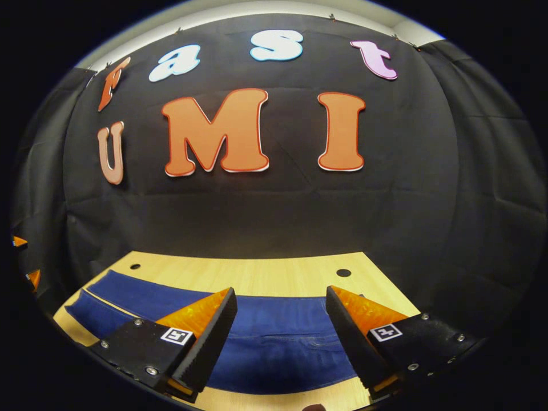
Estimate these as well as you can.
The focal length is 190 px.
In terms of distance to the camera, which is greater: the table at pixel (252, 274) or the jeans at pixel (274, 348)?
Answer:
The table.
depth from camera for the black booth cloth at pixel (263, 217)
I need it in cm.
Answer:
Around 55.6cm.
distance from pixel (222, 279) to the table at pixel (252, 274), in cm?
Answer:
Around 9.7cm.
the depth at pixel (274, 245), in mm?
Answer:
Around 600mm.
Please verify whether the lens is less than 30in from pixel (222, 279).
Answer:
Yes.
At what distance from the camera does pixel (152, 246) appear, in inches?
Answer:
Around 22.5in.
